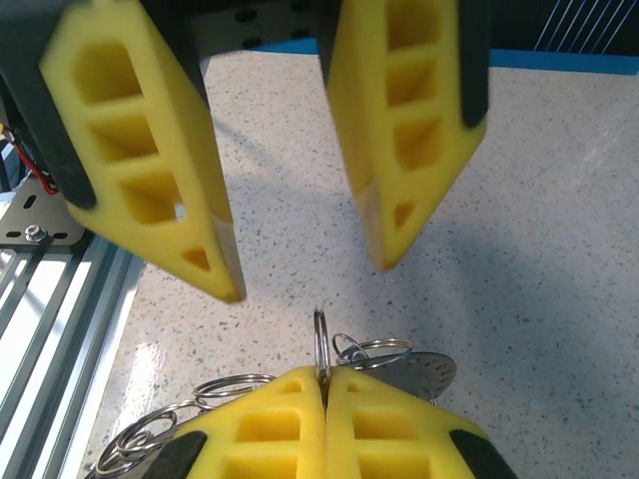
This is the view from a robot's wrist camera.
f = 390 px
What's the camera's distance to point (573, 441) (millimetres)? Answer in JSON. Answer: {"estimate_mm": 245}
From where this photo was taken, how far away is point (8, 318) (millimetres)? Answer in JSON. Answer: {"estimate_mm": 270}
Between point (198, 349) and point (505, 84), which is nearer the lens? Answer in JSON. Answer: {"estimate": "point (198, 349)"}
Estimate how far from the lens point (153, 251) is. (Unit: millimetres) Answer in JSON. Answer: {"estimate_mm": 80}
